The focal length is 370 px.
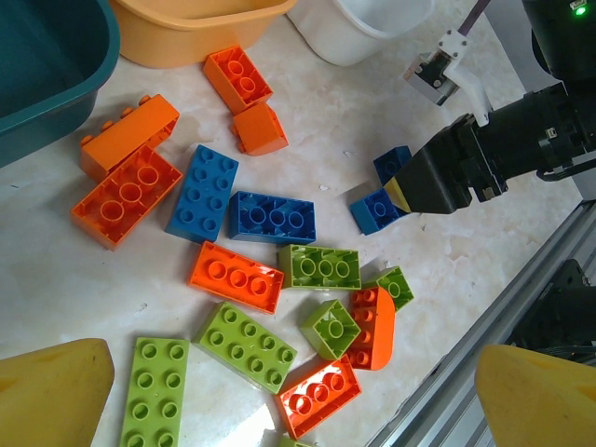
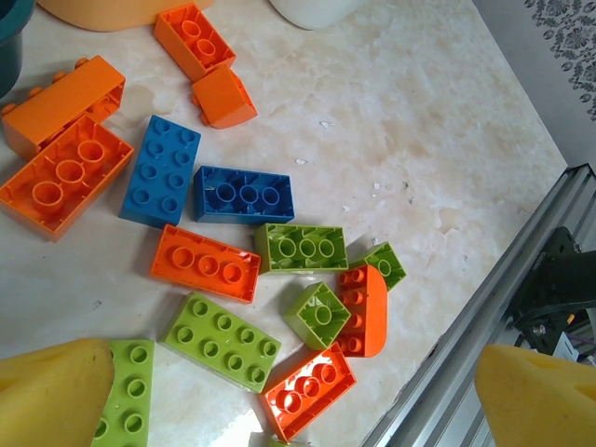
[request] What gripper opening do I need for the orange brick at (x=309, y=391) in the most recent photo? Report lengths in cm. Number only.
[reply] 3.1
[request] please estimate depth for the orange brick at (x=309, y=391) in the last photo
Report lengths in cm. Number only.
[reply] 23.7
